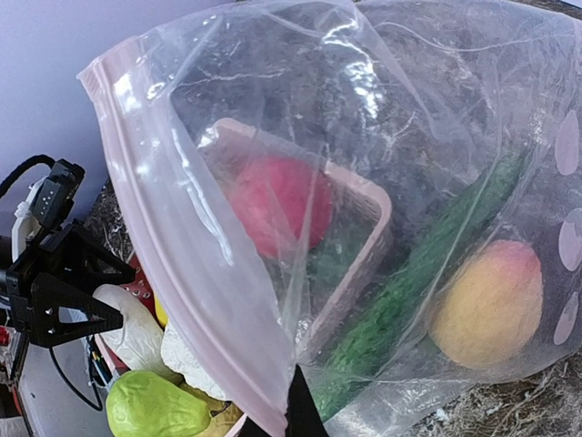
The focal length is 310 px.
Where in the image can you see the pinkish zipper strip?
(173, 264)

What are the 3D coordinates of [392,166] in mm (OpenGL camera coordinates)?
(106, 51, -285)

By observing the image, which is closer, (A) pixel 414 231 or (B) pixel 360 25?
(A) pixel 414 231

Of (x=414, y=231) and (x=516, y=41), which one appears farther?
(x=516, y=41)

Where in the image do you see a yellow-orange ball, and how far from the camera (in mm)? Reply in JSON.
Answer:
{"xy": [491, 300], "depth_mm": 164}

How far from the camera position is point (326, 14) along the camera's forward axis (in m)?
0.366

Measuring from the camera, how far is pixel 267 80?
35.3cm

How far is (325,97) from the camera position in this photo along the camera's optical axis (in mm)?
334

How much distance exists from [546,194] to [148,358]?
39.0 centimetres

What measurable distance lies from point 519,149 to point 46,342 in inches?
18.00

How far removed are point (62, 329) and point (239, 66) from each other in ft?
1.144

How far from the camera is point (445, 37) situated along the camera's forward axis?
30.8 centimetres

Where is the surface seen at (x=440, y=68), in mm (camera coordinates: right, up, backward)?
(182, 173, -300)

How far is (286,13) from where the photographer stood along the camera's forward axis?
0.377 metres

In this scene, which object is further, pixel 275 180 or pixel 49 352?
pixel 49 352

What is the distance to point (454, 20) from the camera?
309mm

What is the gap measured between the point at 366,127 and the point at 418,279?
16.9cm

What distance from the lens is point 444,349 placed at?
18.4 cm

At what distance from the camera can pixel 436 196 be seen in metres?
0.259

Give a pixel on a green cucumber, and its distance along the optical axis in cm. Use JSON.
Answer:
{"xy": [410, 291], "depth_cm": 20.8}
